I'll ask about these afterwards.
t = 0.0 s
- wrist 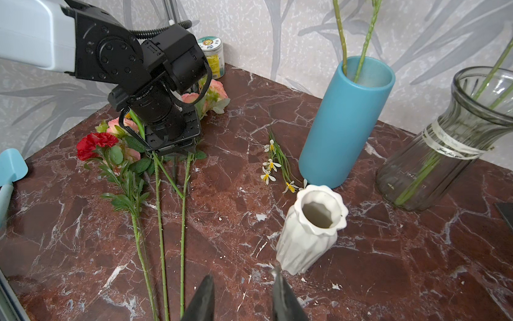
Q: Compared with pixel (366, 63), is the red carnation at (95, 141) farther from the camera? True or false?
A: true
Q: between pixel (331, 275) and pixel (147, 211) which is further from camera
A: pixel (147, 211)
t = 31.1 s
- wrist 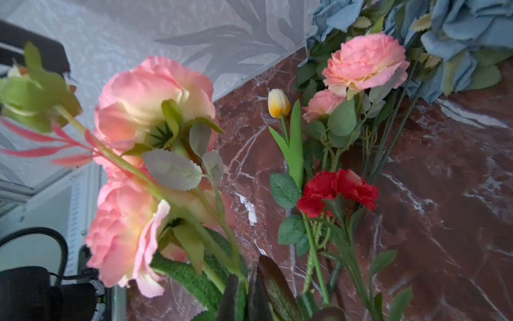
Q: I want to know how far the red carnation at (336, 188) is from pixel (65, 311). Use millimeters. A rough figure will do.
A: 386 millimetres
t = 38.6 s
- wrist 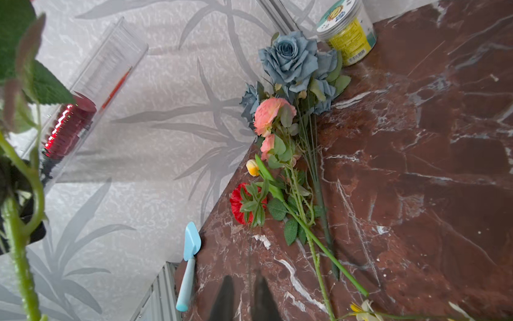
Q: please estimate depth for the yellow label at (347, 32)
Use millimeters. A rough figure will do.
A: 395 millimetres
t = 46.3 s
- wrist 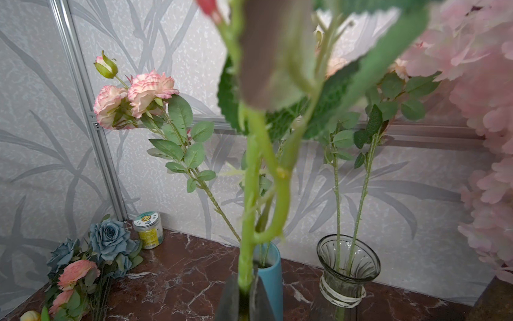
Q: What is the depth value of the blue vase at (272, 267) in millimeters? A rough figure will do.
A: 337 millimetres
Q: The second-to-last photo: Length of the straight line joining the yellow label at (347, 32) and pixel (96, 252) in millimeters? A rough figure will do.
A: 731 millimetres
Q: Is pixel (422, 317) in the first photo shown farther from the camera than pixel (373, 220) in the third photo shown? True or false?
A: true
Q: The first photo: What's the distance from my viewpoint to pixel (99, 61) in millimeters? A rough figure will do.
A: 204 millimetres
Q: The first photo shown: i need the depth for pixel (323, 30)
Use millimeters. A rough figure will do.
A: 515 millimetres
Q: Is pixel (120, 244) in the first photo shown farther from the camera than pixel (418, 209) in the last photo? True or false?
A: false
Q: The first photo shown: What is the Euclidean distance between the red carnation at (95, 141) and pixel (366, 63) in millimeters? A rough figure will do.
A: 476 millimetres
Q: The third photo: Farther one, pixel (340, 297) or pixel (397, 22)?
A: pixel (397, 22)
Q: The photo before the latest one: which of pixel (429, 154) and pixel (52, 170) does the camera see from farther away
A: pixel (52, 170)
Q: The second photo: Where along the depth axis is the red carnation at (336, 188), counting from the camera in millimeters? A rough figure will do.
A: 209 millimetres
